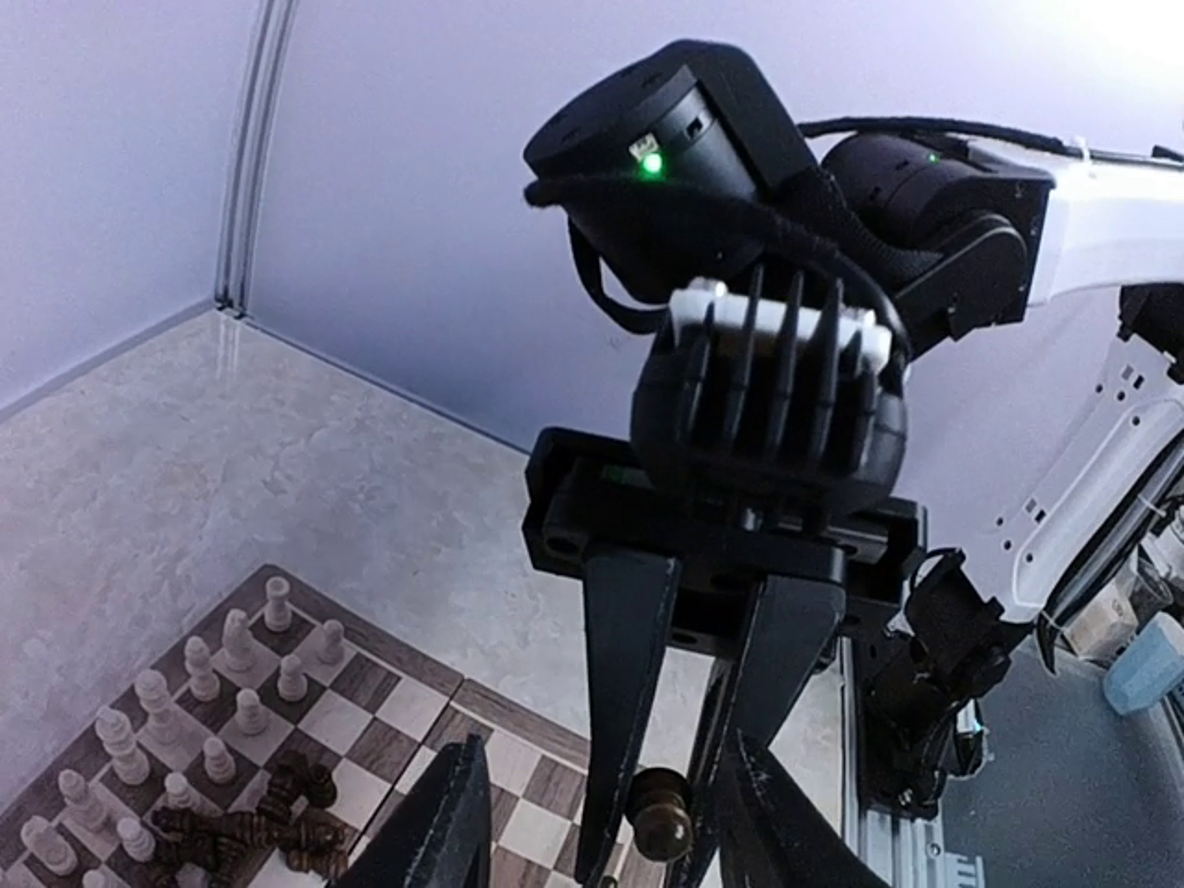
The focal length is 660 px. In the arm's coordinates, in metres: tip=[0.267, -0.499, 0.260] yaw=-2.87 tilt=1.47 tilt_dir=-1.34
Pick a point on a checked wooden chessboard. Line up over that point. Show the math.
Checked wooden chessboard: pixel (380, 711)
Where the gripper would land: below the image
Error right in the image ≈ -0.048 m
Error up in the image ≈ 0.141 m
Image right, in the arm's axes = (cos(yaw), sin(yaw)) = (cos(-2.87), sin(-2.87)) = (-0.963, -0.268)
Image up, in the arm's axes = (-sin(yaw), cos(yaw)) = (0.268, -0.963)
Move = error right * image right + error up * image up = -0.048 * (-0.963, -0.268) + 0.141 * (0.268, -0.963) = (0.084, -0.123) m
Goal = tip + move = (0.267, -0.499) + (0.084, -0.123) = (0.351, -0.622) m
Distance to move = sqrt(0.084^2 + (-0.123)^2) = 0.149 m
Already lined up (within 0.02 m)? 0.149 >= 0.02, so no
